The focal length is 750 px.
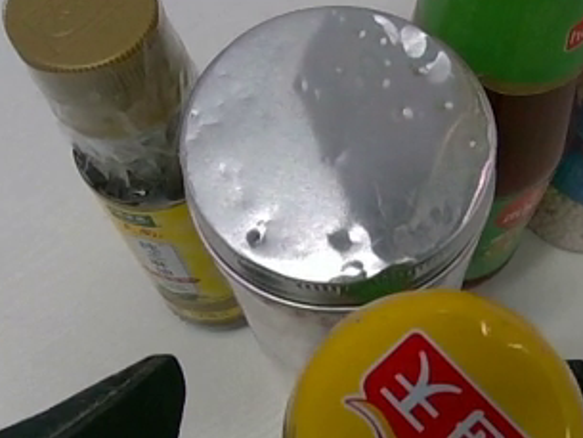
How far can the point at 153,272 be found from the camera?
0.228m

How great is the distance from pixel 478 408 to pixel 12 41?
0.110 m

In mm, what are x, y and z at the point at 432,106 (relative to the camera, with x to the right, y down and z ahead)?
(26, -20, 135)

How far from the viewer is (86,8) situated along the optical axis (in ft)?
0.475

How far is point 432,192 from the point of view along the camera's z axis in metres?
0.129

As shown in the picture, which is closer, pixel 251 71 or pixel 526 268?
pixel 251 71

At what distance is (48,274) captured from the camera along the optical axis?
0.287 metres

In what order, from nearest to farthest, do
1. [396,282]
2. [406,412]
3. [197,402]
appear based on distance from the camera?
[406,412] < [396,282] < [197,402]

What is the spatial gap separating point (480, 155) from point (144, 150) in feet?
0.239

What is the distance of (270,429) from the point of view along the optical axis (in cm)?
25.7

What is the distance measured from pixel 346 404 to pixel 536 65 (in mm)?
103

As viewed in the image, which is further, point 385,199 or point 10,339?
point 10,339

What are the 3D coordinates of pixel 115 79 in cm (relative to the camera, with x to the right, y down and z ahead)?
(-3.1, -2.5, 14.5)

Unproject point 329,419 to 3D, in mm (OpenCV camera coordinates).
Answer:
(4, 21, 75)

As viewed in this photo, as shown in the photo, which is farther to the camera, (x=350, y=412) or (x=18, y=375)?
(x=18, y=375)

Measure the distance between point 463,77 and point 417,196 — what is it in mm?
26

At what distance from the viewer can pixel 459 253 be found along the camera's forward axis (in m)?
0.130

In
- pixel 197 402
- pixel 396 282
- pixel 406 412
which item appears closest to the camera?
pixel 406 412

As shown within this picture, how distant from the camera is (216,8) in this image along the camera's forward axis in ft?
1.084

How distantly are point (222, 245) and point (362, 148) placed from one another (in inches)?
1.17

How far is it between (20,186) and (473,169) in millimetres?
219

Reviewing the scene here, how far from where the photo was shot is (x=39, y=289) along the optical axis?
0.285 meters

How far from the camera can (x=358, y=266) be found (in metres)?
0.125
